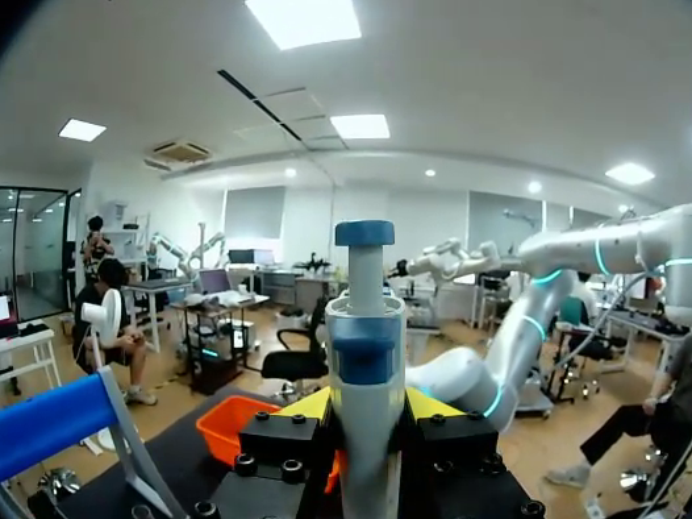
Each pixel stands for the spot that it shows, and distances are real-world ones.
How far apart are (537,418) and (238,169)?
496.7 cm

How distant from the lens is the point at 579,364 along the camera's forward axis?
237.0 centimetres

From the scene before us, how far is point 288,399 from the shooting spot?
191.3 cm

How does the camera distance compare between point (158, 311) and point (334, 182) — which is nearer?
point (158, 311)

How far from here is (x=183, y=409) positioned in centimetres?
161.7

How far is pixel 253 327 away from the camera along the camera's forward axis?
2908 millimetres

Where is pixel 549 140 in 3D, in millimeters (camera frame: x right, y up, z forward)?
(2218, 1411, 2311)

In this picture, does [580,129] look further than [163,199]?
No

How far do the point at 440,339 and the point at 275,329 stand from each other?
2349 millimetres

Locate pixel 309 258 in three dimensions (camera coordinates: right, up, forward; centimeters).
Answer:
(-68.7, 1.6, 529.5)

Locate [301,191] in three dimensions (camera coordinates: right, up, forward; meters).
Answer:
(-0.870, 1.335, 5.346)

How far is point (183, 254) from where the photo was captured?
2.517m

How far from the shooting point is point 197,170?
4152mm

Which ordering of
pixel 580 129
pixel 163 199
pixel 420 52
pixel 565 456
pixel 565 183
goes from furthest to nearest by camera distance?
pixel 163 199 > pixel 565 183 > pixel 580 129 > pixel 420 52 > pixel 565 456

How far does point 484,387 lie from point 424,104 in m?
2.620

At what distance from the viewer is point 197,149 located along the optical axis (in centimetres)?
339.4

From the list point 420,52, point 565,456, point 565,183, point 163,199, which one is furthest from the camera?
point 163,199

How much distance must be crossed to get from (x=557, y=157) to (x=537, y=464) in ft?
11.217

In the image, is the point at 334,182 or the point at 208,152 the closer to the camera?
the point at 208,152

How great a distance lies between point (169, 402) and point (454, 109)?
11.697ft

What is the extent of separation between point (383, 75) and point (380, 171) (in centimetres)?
253.8

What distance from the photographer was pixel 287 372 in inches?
67.00

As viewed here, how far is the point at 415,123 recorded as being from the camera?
8.916ft
